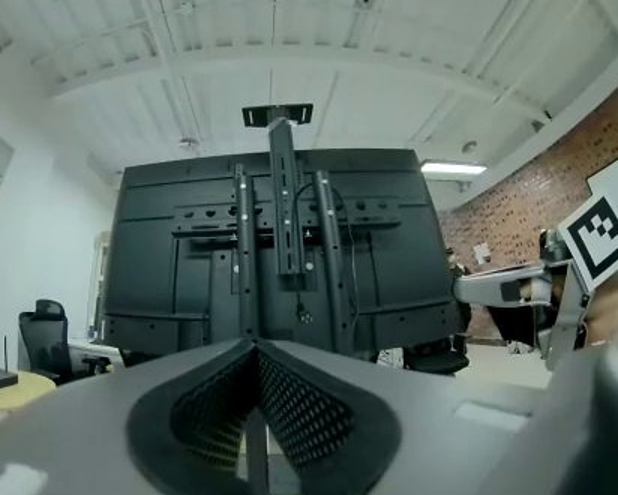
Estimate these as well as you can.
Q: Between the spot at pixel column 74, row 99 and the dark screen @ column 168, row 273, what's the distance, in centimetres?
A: About 192.4 centimetres.
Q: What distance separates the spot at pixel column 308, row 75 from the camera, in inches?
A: I'd estimate 63.1 inches.
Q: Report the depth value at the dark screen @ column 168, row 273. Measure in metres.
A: About 0.578 metres.
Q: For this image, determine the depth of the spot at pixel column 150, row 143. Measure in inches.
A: Estimated at 75.2 inches.
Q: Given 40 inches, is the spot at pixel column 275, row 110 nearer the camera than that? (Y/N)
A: Y
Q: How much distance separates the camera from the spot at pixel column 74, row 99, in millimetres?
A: About 950 millimetres from the camera.
